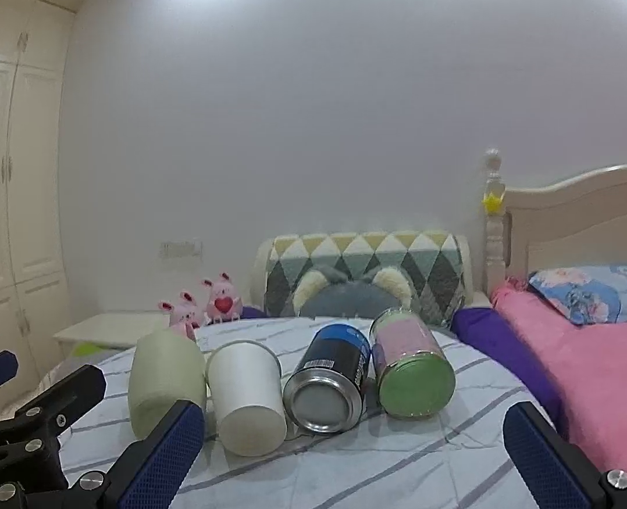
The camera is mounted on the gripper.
<question>Can you tell how far the point at 183,47 is from the camera?
(A) 563.4 centimetres (B) 139.3 centimetres (C) 1133.2 centimetres (D) 280.1 centimetres</question>
<answer>(B)</answer>
<question>Work out how far the point at 104,452 is from the camera's viewpoint.
(A) 45.3 centimetres (B) 23.6 centimetres</question>
<answer>(B)</answer>
<question>Check whether the point at 302,183 lies at a greater depth than the point at 298,307.
(A) No (B) Yes</question>
<answer>(B)</answer>
<question>does the point at 398,318 sit closer to the lens than the point at 445,284 does
(A) Yes (B) No</question>
<answer>(A)</answer>
<question>From this vantage point, how far off is the point at 618,151?
(A) 46.7 centimetres (B) 100.4 centimetres (C) 463.2 centimetres (D) 215.7 centimetres</question>
<answer>(B)</answer>
